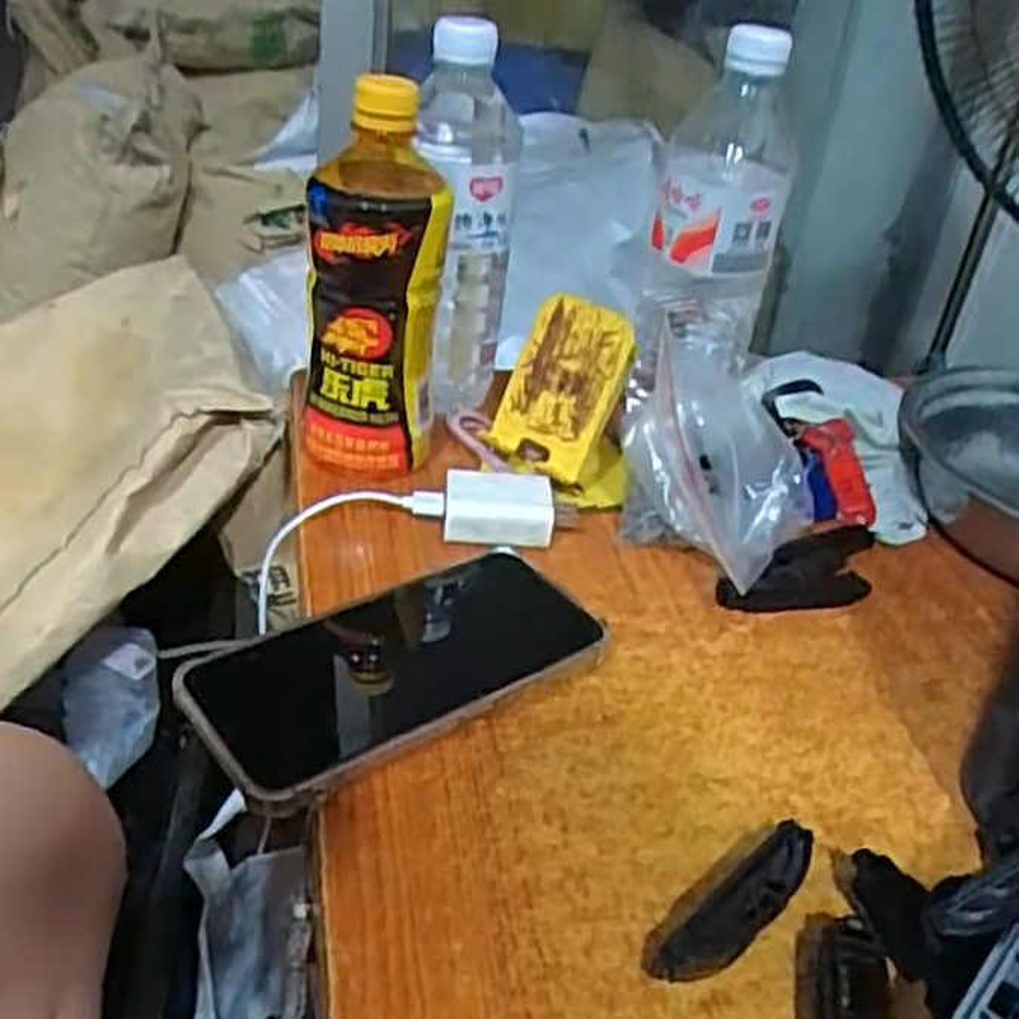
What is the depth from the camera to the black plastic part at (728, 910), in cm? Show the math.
Opposite edges: (658, 979), (809, 829)
True size parallel to the image plane ≈ 7.0 cm
Apparent size = √((809 − 658)² + (979 − 829)²) = 213 px
Focal length ≈ 1050 px
Depth = focal length × true size ÷ apparent size = 1050 × 7.0 ÷ 213 = 34.5 cm
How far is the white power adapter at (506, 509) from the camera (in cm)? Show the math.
Opposite edges: (443, 509), (555, 509)
True size parallel to the image plane ≈ 5.6 cm
Apparent size = 555 − 443 = 112 px
Depth = focal length × true size ÷ apparent size = 1050 × 5.6 ÷ 112 = 52.5 cm
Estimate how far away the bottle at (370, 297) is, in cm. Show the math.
Opposite edges: (382, 73), (377, 474)
True size parallel to the image plane ≈ 20.0 cm
Apparent size = √((382 − 377)² + (474 − 73)²) = 401 px
Depth = focal length × true size ÷ apparent size = 1050 × 20.0 ÷ 401 = 52.4 cm
